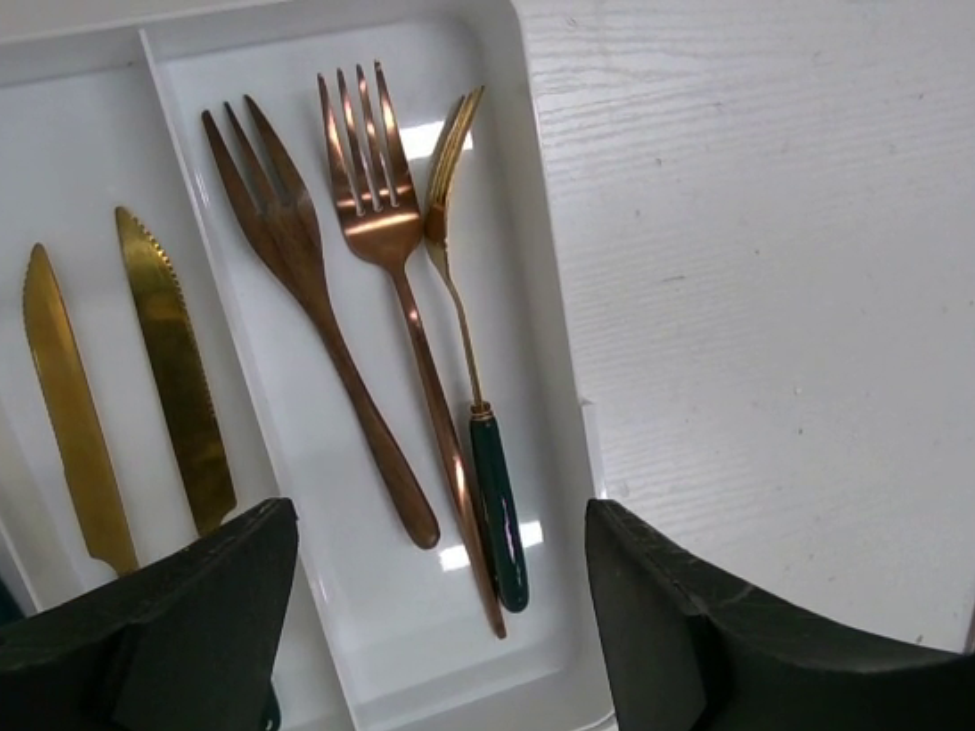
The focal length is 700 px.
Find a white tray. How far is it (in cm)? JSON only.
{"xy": [20, 143], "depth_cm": 20.2}
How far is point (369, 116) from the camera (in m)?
0.22
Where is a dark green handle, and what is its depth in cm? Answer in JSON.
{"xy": [503, 535], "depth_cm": 26.7}
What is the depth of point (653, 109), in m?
0.25
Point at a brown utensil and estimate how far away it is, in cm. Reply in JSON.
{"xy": [277, 221], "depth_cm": 22.2}
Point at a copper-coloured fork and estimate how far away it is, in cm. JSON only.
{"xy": [373, 188], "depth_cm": 22.7}
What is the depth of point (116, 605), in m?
0.09
